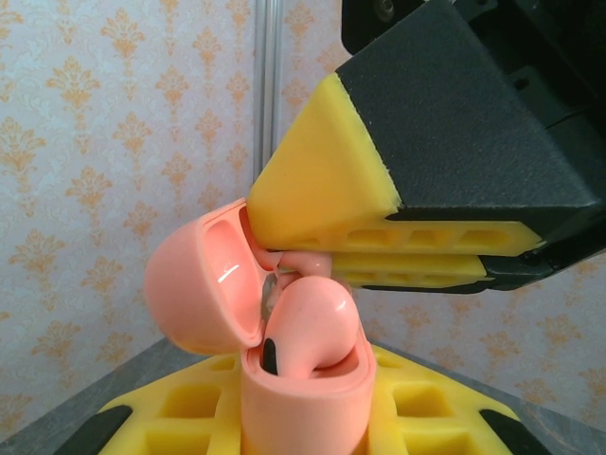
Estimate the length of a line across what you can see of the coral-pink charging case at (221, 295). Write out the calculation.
True span ≈ 1.9 cm
Edge pixels: (186, 225), (247, 347)
Apparent span = √((247 - 186)² + (347 - 225)²) = 136 px
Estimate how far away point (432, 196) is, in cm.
6.7
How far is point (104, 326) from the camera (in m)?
0.534
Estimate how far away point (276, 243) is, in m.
0.086
